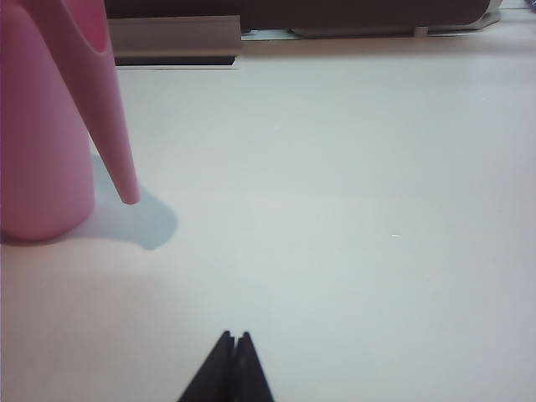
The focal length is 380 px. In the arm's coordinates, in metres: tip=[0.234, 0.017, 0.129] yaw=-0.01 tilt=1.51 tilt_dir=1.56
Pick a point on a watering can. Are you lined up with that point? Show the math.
Watering can: at (46, 142)
Spot straight below the gripper: below the image
Gap right in the image ~ -0.148 m
Gap up in the image ~ 0.173 m
Image right, in the arm's axes = (cos(yaw), sin(yaw)) = (cos(-0.01), sin(-0.01)) = (1.000, -0.010)
Image up, in the arm's axes = (-sin(yaw), cos(yaw)) = (0.010, 1.000)
Move = gap right * image right + gap up * image up = -0.148 * (1.000, -0.010) + 0.173 * (0.010, 1.000) = (-0.146, 0.174) m
Goal = tip + move = (0.234, 0.017) + (-0.146, 0.174) = (0.088, 0.191) m
Distance to move = sqrt((-0.146)**2 + 0.174**2) = 0.227 m
Lined up (within 0.02 m)? 0.227 >= 0.02, so no
